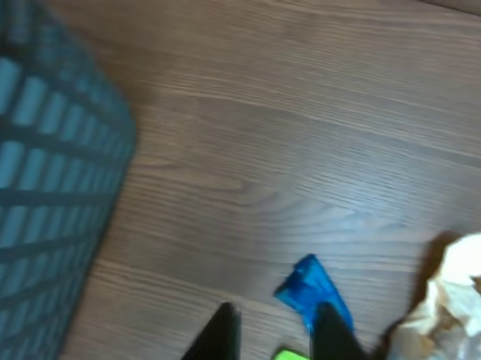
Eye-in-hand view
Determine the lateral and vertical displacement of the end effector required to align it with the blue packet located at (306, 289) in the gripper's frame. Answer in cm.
3.7 cm to the right; 17.3 cm down
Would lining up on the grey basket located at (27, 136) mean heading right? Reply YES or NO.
NO
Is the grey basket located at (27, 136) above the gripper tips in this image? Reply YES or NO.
YES
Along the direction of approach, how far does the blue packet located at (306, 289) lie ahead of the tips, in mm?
214 mm
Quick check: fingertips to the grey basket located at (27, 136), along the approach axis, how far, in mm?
120 mm
